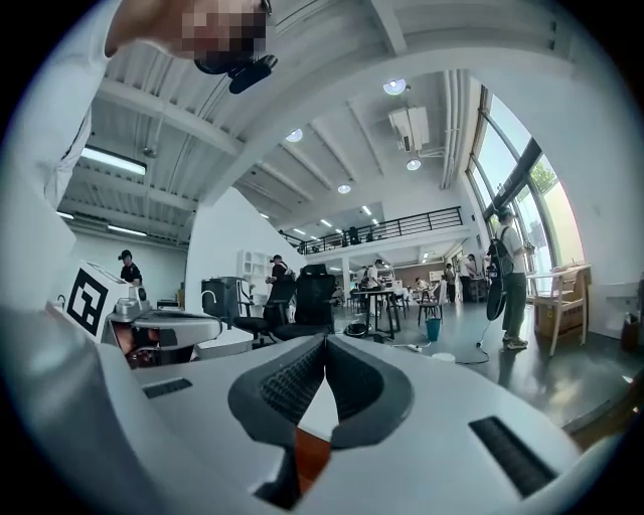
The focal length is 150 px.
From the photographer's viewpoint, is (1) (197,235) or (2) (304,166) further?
(2) (304,166)

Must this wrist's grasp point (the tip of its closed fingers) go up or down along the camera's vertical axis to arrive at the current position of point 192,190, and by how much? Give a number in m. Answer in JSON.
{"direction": "up", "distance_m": 1.383}

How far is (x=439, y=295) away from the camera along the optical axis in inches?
87.48

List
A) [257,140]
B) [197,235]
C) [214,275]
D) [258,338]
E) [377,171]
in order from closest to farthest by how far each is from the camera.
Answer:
[257,140]
[258,338]
[197,235]
[214,275]
[377,171]

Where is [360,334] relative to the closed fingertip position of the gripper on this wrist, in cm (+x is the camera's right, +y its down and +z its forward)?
(60.6, 120.3, 222.3)

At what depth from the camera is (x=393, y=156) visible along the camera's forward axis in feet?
18.18

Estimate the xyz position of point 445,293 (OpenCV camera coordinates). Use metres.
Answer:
(2.203, 0.631, 2.312)

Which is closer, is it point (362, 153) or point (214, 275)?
point (214, 275)

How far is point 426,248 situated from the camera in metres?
6.41

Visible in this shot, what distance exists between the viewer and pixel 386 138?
473.1 cm

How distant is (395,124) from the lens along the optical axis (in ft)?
11.35

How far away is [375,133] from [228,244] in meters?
6.27

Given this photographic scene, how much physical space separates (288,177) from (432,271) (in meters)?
8.77

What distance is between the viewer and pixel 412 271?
290.63 inches

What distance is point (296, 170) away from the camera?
21.776 feet

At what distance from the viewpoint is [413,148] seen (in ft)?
13.72

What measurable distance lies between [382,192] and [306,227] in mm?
5038

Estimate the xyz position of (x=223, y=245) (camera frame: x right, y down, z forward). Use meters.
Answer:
(-2.469, -0.314, 3.323)

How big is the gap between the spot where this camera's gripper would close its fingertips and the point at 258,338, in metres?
2.10

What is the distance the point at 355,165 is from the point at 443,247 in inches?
224.41

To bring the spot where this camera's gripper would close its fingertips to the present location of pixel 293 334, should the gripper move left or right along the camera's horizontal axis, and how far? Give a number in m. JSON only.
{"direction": "left", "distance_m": 0.286}

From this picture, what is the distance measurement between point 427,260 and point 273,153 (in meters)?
8.93

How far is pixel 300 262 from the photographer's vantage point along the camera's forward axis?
5.78 m

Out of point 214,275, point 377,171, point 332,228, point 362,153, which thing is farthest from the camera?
point 332,228

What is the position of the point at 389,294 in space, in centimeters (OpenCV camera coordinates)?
(115.3, 62.8, 252.5)

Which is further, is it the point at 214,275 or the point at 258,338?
the point at 214,275

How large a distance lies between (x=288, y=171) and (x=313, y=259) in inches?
182.67
